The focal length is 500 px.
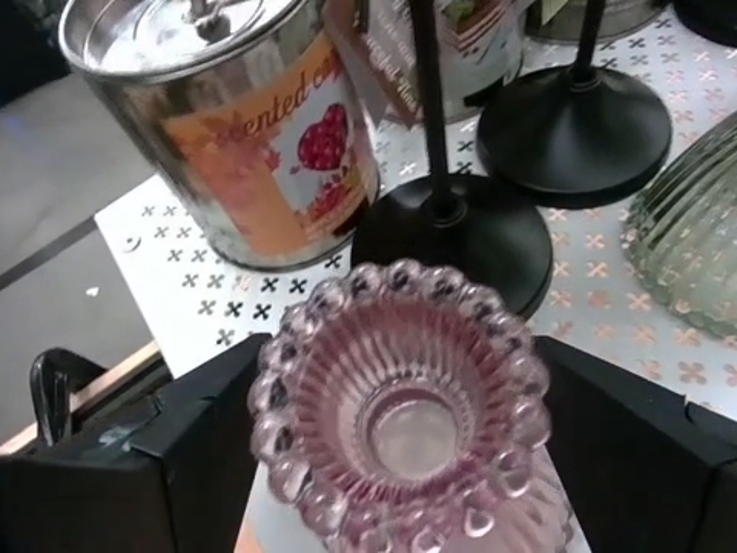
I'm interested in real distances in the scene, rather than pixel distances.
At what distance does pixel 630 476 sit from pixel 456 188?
0.118 meters

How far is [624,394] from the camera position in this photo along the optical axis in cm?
7.7

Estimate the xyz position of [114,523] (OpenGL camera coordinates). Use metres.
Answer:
(-0.026, -0.025, -0.049)

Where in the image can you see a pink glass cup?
(398, 403)

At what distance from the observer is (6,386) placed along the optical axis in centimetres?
146.6

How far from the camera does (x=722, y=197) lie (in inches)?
5.16

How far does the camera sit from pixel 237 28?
0.127m

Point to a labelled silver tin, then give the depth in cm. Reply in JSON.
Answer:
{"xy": [246, 125], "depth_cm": 13.0}

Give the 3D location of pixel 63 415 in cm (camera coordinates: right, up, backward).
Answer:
(-20.3, -9.3, -32.3)

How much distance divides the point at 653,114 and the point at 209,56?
14.7cm

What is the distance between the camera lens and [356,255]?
0.169 metres

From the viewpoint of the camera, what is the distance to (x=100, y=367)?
15.01 inches

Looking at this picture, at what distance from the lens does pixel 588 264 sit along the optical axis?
0.537 ft

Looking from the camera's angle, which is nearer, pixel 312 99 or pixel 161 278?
pixel 312 99

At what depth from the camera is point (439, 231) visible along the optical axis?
0.538ft

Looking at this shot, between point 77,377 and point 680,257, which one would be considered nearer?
point 680,257

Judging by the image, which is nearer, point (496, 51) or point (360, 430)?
point (360, 430)

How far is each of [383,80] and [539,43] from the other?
0.106 m

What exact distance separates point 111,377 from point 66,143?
2.098m
